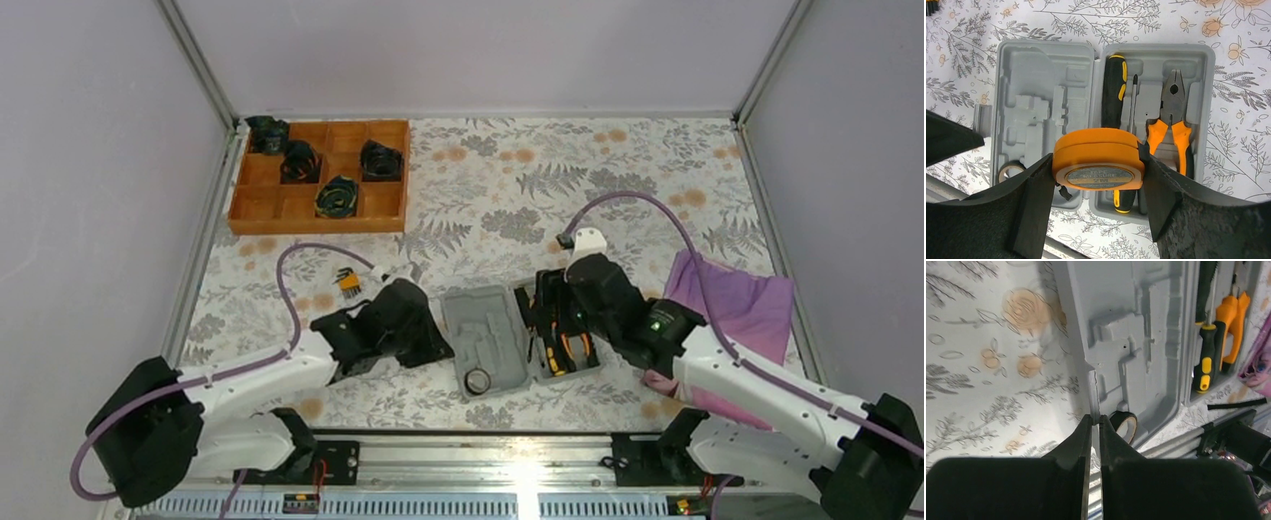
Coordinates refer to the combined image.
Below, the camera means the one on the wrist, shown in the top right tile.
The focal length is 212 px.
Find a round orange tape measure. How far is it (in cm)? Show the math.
Position in the image: (1096, 175)
Edges: (1053, 159), (1138, 159)
Span in the image = 1138 − 1053 = 85 px
Actual span ≈ 5.0 cm
Depth = focal length × actual span / span in the image = 212 × 5.0 / 85 = 12.5 cm
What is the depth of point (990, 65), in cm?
30.3
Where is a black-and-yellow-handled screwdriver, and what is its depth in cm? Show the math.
Position in the image: (1115, 81)
Edges: (1103, 90), (1124, 93)
Span in the image = √((1124 − 1103)² + (93 − 90)²) = 21 px
Actual span ≈ 2.5 cm
Depth = focal length × actual span / span in the image = 212 × 2.5 / 21 = 25.2 cm
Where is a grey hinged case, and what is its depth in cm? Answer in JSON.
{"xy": [1041, 70], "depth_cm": 27.6}
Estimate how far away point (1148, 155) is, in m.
0.131
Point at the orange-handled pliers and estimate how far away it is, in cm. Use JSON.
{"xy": [1173, 108], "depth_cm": 22.6}
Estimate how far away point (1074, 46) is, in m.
0.249
